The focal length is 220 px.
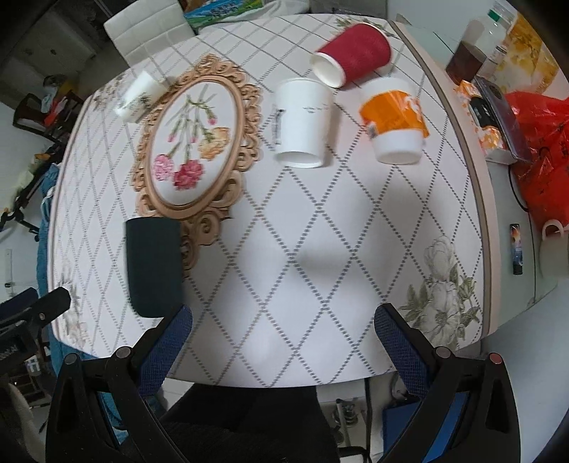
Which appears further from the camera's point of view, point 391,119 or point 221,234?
point 221,234

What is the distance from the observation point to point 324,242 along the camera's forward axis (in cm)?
27.3

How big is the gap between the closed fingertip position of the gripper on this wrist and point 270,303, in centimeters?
14.7

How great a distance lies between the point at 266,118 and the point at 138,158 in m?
0.215

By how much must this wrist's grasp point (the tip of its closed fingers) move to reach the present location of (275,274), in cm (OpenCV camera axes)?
(-1.1, 0.5, 14.4)

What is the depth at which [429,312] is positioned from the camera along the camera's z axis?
24.5 cm

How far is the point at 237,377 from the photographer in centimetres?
25.8

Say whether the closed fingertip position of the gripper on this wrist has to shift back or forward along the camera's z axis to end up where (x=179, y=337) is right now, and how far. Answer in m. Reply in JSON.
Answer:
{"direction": "back", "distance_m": 0.041}

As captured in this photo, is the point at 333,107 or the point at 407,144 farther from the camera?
the point at 333,107

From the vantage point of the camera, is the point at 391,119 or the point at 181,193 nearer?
the point at 391,119

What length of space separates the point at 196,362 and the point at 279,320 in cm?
14.3

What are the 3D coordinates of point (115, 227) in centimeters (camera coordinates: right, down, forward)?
(-26.8, -2.2, 27.4)

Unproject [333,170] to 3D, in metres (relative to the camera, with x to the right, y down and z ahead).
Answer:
(0.069, -0.096, 0.284)

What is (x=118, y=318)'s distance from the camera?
0.852 feet

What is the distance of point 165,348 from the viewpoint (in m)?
0.074

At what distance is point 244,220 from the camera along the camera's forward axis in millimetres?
285

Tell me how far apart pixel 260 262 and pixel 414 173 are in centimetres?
25.9

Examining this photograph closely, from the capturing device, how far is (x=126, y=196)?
0.276 m

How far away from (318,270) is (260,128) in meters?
0.213

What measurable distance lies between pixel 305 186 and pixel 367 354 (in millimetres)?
242

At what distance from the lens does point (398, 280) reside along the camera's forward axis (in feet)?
0.840

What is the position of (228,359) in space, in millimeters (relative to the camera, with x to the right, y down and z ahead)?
(-75, 163, 263)

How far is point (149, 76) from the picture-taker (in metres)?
0.230

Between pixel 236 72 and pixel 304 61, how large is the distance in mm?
115

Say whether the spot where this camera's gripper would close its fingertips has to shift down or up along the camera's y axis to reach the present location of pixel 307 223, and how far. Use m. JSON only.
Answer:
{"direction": "up", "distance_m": 0.059}
